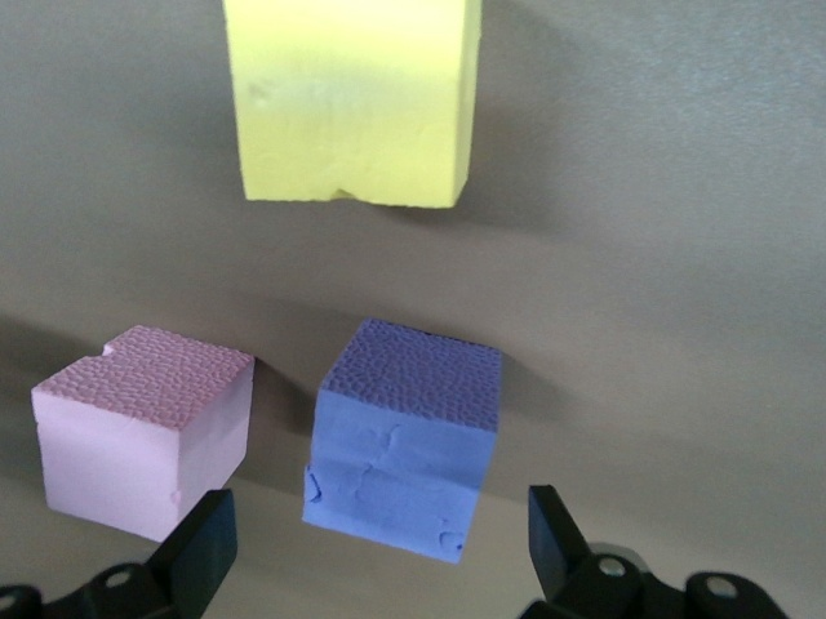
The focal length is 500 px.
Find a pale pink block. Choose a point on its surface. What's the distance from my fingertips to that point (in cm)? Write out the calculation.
Where the fingertips would meet: pixel (383, 493), depth ≈ 16.4 cm
Pale pink block: pixel (145, 422), depth ≈ 17.9 cm
Forward = object depth − fingertip depth = 17.9 − 16.4 = 1.5 cm
Right of the fingertips ≈ -8.7 cm
Down from the fingertips ≈ -2.0 cm
Distance = √(forward² + right² + down²) = √(1.5² + (-8.7)² + (-2.0)²) = 9.1 cm
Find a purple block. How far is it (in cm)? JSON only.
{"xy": [408, 396], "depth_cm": 16.6}
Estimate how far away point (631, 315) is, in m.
0.19
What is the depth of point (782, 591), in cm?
23.0
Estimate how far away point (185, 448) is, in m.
0.19
